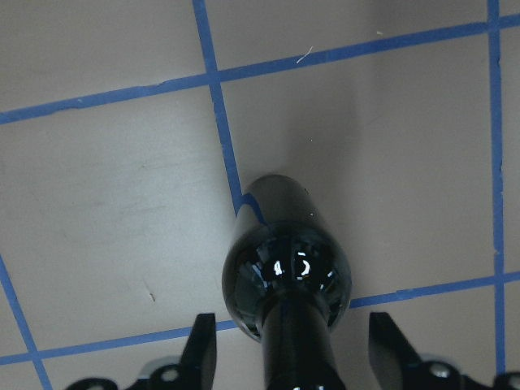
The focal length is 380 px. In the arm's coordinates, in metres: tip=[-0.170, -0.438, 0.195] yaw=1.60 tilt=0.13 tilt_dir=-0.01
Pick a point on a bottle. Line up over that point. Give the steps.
Bottle: at (286, 275)
Spot straight below the gripper: (276, 209)
Offset right in the image ≈ -0.001 m
Offset up in the image ≈ 0.014 m, ignoring height (the point only appears below the landing spot because of the viewpoint)
Image right, in the arm's axes = (cos(yaw), sin(yaw)) = (cos(1.60), sin(1.60)) = (-0.029, 1.000)
Image up, in the arm's axes = (-sin(yaw), cos(yaw)) = (-1.000, -0.029)
Move = offset right × image right + offset up × image up = -0.001 × (-0.029, 1.000) + 0.014 × (-1.000, -0.029) = (-0.014, -0.001) m
Target = tip + move = (-0.170, -0.438) + (-0.014, -0.001) = (-0.184, -0.439) m
Length of the move = √((-0.014)² + (-0.001)²) = 0.014 m
Lined up before the move (within 0.02 m)? 0.014 < 0.02, so yes
